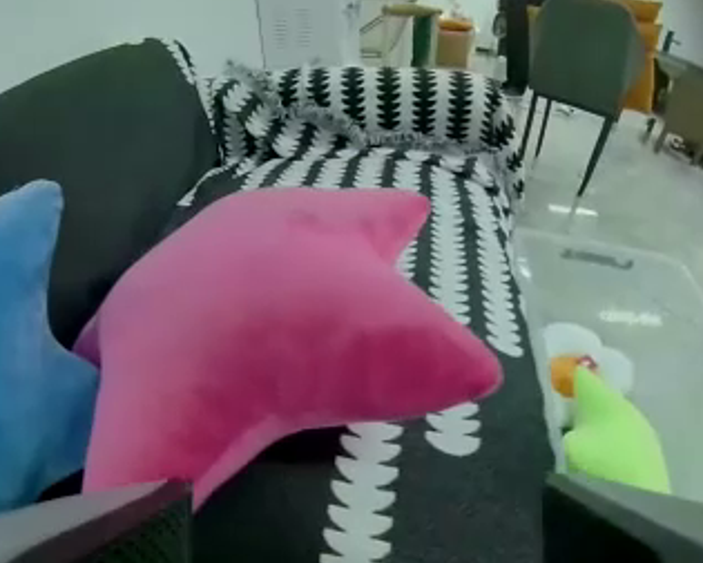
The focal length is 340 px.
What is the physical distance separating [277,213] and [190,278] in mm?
69

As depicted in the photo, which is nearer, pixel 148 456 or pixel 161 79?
pixel 148 456

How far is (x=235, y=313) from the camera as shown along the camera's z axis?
17.3 centimetres

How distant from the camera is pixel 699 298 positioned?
1.633 ft

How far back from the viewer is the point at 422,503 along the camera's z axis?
8.42 inches

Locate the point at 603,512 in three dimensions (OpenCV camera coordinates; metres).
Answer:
(0.062, 0.057, 0.059)

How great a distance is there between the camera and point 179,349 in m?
0.169

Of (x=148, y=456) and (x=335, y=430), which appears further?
(x=335, y=430)

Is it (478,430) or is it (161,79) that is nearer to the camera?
(478,430)

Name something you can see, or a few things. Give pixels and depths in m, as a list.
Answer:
- pink star pillow (282, 331): 0.168 m
- green chair (581, 52): 1.002 m

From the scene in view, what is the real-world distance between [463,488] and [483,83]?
65.9cm

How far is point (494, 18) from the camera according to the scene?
14.628ft

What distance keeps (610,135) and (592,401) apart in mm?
2866

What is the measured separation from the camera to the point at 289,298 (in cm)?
17.4

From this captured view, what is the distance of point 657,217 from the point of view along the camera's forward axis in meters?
1.315

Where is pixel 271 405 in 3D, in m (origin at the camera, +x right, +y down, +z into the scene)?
(-0.044, 0.066, 0.173)

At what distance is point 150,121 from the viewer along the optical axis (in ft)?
1.691

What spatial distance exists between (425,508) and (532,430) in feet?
0.435
